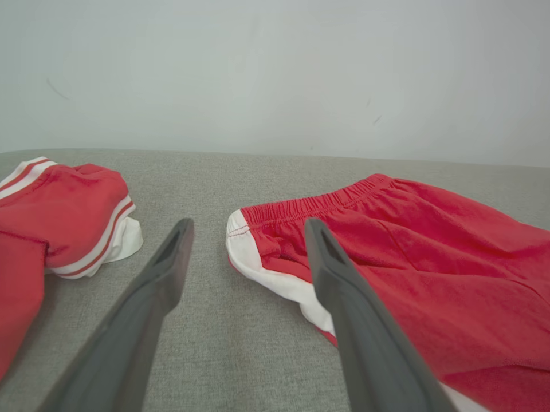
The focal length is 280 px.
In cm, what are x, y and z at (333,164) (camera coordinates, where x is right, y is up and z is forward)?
(7.7, 5.5, 37.9)

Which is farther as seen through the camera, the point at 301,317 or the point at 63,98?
the point at 63,98

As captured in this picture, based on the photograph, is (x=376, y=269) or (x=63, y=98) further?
(x=63, y=98)

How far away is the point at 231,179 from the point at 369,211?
0.478ft

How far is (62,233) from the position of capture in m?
0.154

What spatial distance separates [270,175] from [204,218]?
0.107m

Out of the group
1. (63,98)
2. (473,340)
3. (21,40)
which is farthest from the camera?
(63,98)

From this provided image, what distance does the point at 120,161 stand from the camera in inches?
12.10

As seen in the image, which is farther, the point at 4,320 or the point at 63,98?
the point at 63,98

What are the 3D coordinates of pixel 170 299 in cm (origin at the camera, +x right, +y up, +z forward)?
(-3.1, -2.8, 8.2)

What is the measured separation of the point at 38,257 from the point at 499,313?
26.6 cm

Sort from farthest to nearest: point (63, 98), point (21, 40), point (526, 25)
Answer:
point (526, 25) → point (63, 98) → point (21, 40)

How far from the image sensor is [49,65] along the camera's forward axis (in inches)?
14.60

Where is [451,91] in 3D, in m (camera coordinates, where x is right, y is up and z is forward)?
(0.332, 0.216, 0.548)

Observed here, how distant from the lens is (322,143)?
1.840ft

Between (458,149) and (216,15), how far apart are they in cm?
57.2

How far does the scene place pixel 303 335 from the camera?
0.185 metres

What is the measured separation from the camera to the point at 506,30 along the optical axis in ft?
1.617

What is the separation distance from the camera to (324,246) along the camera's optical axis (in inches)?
3.46

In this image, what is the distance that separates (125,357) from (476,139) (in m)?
0.768

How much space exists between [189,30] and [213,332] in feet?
1.331

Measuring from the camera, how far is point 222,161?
0.343m

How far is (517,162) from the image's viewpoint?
713 mm
